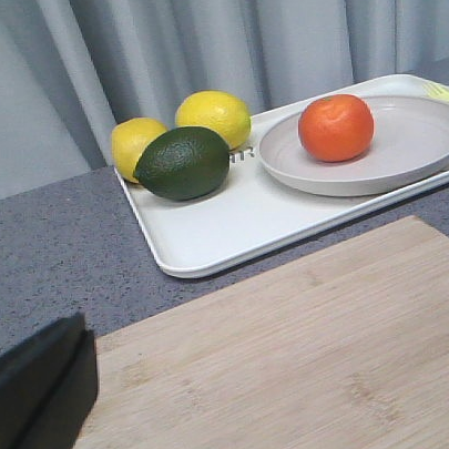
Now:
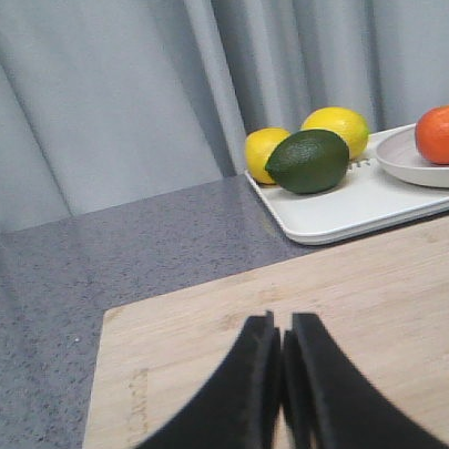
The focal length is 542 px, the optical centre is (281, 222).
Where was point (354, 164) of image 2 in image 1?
[237, 155]
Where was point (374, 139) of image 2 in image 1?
[258, 120]
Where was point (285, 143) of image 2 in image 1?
[155, 145]
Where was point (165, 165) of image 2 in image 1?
[17, 161]
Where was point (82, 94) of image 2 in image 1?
out of view
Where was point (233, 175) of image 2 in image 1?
[102, 166]
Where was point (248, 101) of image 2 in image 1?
[113, 79]
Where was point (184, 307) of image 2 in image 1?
hidden
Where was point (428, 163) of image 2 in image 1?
[313, 160]
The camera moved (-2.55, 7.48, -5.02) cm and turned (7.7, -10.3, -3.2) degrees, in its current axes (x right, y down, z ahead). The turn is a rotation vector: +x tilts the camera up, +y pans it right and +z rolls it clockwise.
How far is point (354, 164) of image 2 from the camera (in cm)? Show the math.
Match in image 1: (237, 155)
Lens distortion: small
Corrected for the turn = (237, 155) rotated by (-7.7, 10.3, 3.2) degrees = (337, 229)
Shift in y = 229 − 164 = 65 px
Pixels from centre = 229 − 222 = 7 px
Depth = (focal length × move down − pixels from centre × move ahead) ÷ shift = (542 × 7.48 − 7 × (-5.02)) ÷ 65 = (4054.16 − (-35.14)) ÷ 65 = 4089.3 ÷ 65 = 62.9 cm
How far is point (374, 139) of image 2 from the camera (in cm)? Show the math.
Match in image 1: (258, 120)
Lens distortion: small
Corrected for the turn = (258, 120) rotated by (-7.7, 10.3, 3.2) degrees = (359, 195)
Shift in y = 195 − 139 = 56 px
Pixels from centre = 195 − 222 = -27 px
Depth = (focal length × move down − pixels from centre × move ahead) ÷ shift = (542 × 7.48 − (-27) × (-5.02)) ÷ 56 = (4054.16 − 135.54) ÷ 56 = 3918.62 ÷ 56 = 70.0 cm
